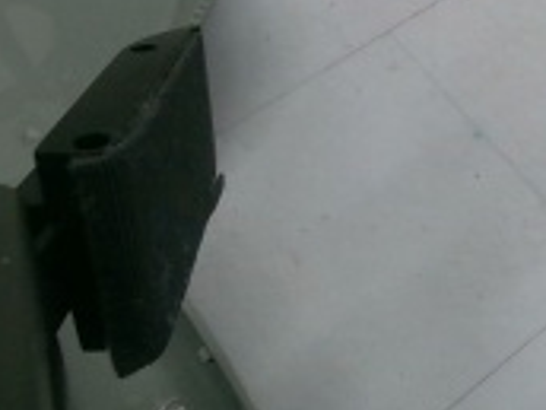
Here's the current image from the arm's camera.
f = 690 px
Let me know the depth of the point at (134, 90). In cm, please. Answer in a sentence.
The point at (134, 90) is at a depth of 9.2 centimeters.
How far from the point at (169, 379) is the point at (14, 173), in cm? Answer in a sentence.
The segment joining the point at (14, 173) and the point at (169, 379) has a length of 8.8 centimeters.
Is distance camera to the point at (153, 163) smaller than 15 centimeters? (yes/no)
yes
